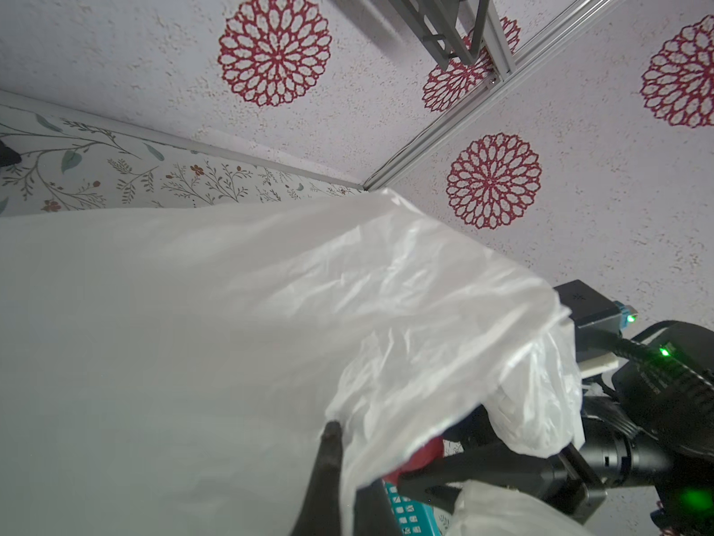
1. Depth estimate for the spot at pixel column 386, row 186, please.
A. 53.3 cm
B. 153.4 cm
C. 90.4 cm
C
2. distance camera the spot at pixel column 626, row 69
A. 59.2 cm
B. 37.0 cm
A
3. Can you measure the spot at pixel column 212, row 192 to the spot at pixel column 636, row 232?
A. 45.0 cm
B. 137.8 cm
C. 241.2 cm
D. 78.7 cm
D
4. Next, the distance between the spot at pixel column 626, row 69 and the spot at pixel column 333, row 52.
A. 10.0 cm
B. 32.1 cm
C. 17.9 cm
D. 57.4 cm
D
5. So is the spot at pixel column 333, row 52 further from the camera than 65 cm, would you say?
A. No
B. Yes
A
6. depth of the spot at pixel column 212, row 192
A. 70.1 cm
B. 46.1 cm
B
